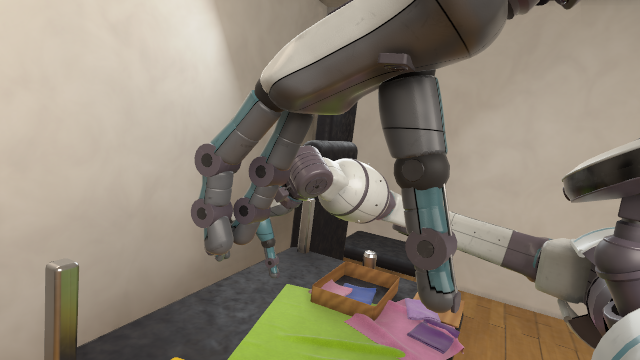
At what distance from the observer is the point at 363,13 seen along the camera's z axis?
0.570 ft

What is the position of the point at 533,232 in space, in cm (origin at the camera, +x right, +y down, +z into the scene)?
(191.6, 47.1, 333.3)

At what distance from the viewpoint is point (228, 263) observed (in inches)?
128.17

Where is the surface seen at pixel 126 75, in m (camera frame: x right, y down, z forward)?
(-1.096, -0.592, 2.105)

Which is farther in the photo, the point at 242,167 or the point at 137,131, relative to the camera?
the point at 242,167

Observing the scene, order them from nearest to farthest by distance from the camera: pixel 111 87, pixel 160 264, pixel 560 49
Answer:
pixel 111 87, pixel 160 264, pixel 560 49

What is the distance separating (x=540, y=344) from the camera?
2.82 m

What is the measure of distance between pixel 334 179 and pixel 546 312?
11.392 ft

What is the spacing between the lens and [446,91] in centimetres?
356.7

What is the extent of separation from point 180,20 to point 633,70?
11.217 ft

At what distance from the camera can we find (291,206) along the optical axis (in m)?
0.77

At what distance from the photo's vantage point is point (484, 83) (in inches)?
134.48

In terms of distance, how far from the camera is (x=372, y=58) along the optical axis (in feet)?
0.59

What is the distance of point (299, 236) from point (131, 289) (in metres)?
1.33

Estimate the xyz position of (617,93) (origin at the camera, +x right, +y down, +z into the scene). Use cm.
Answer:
(239.7, -69.7, 299.3)

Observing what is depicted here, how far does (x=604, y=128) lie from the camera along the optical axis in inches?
120.00

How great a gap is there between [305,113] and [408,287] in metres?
1.45

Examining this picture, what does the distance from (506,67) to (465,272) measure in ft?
6.39

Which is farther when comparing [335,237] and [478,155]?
[478,155]

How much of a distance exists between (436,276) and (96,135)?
7.325 feet

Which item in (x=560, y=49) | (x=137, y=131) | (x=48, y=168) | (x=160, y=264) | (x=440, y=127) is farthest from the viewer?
(x=560, y=49)

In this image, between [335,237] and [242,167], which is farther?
[242,167]

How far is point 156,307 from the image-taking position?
2604mm
